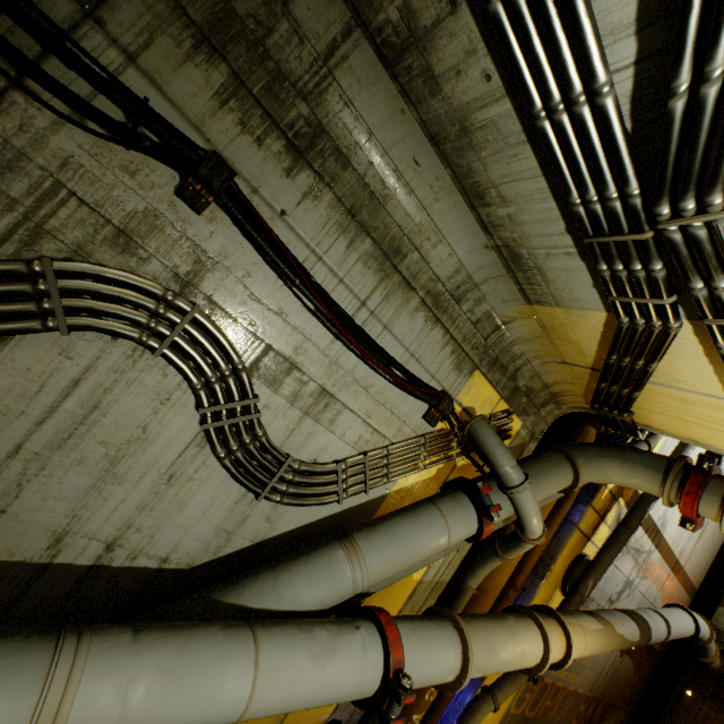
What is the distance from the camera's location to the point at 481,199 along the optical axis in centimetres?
296

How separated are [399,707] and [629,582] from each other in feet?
28.2

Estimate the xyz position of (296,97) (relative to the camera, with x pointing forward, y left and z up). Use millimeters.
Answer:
(2656, 477, 1938)

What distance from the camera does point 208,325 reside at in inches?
103

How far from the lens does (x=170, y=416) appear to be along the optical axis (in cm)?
271

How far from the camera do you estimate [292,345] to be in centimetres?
305

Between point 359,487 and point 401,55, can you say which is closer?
point 401,55

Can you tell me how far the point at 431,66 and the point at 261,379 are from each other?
2.48 metres

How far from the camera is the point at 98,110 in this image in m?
2.09

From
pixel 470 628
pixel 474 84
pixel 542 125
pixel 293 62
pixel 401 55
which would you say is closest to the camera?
pixel 542 125

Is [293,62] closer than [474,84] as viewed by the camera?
No

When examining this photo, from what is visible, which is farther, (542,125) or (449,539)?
(449,539)

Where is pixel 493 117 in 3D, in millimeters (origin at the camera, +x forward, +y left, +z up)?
(2301, -838, 1557)

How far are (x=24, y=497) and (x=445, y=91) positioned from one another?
383cm

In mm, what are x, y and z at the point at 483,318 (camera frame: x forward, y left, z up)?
(4055, -1362, 488)

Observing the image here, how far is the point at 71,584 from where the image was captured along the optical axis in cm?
262

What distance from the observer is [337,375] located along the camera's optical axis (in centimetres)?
333

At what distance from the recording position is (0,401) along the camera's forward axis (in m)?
2.21

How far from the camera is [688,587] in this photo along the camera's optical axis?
10.9 meters

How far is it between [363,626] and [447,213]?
3.52 m

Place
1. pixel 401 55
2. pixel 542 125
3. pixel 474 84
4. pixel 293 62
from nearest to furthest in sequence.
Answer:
pixel 542 125 → pixel 474 84 → pixel 401 55 → pixel 293 62

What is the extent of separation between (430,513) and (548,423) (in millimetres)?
2693

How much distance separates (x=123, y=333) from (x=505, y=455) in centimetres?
356
